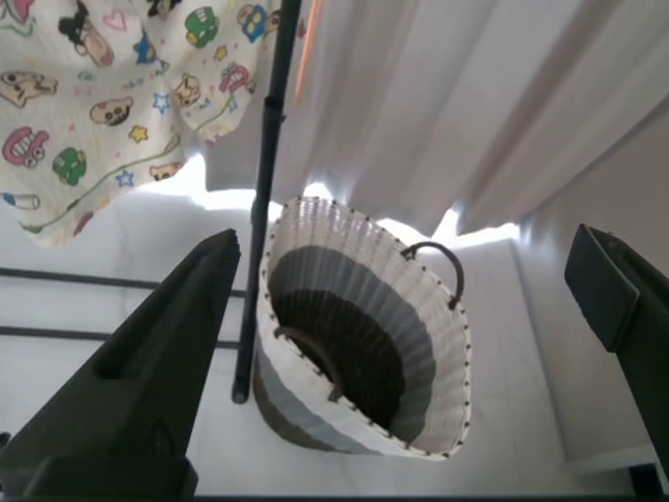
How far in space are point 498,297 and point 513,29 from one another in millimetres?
795

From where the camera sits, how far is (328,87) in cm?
104.2

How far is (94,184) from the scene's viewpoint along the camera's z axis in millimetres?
594

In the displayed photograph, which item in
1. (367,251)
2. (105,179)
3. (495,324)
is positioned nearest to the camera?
(105,179)

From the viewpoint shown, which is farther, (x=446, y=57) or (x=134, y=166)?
(x=446, y=57)

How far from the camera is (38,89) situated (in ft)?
1.543

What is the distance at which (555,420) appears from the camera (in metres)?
1.231

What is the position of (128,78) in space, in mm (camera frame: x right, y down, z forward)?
(-232, -196, 528)

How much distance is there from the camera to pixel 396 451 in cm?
71.3

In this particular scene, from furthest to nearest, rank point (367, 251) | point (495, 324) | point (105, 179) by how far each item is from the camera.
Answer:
point (495, 324) → point (367, 251) → point (105, 179)

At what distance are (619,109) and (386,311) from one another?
756 mm

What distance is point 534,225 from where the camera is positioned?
1423 millimetres

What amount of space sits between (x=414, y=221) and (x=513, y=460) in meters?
0.770

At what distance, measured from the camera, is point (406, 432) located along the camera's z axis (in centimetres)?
87.7

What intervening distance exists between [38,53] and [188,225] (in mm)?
859

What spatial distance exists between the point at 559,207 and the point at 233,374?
104.9cm

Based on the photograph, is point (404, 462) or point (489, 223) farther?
point (489, 223)

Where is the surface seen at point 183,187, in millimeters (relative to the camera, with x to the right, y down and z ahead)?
(-422, -179, 1307)

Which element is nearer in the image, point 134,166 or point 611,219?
point 134,166

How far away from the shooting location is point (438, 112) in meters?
1.083

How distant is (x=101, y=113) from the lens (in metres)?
0.546

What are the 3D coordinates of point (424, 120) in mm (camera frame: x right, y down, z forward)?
(226, -325, 1109)

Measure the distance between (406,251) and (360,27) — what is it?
1.516 feet
